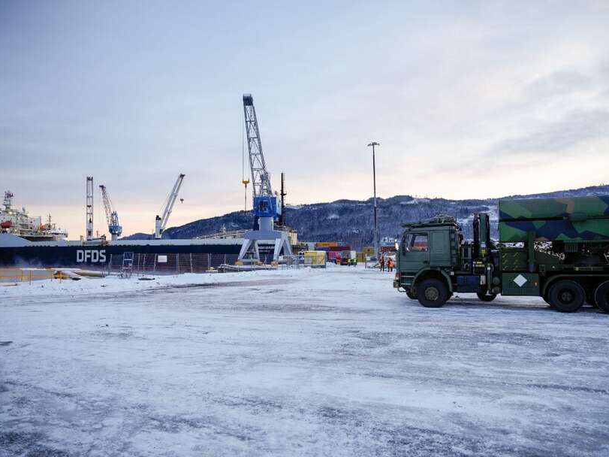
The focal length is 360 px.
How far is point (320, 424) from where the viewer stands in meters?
3.95

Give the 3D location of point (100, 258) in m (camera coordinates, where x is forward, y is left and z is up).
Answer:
(64.18, 35.57, -5.23)

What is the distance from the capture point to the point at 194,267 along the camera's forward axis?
5006cm

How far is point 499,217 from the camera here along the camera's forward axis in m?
12.3

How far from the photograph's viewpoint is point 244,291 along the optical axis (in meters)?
20.1

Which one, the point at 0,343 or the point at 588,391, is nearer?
the point at 588,391

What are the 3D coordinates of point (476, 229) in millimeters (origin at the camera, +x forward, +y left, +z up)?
(13538, -6444, -53)

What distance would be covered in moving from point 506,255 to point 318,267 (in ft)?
128

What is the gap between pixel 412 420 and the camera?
13.3 ft

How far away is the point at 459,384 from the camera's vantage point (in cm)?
522

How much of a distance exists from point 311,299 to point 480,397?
38.2 ft

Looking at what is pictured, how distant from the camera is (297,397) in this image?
4.76 meters

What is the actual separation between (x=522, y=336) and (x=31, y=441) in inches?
356

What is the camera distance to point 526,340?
313 inches

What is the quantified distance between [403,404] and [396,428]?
71 cm

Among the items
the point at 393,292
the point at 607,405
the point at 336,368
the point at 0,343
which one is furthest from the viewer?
the point at 393,292

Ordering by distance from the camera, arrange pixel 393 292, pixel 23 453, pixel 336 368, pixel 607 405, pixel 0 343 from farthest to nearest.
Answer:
pixel 393 292 > pixel 0 343 > pixel 336 368 > pixel 607 405 > pixel 23 453

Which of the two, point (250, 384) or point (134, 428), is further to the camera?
point (250, 384)

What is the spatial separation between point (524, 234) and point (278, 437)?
38.1ft

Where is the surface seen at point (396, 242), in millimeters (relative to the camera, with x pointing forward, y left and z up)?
(14372, -3637, -561)

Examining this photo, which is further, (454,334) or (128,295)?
(128,295)

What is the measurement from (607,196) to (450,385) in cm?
1068

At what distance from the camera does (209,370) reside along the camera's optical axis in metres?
5.91
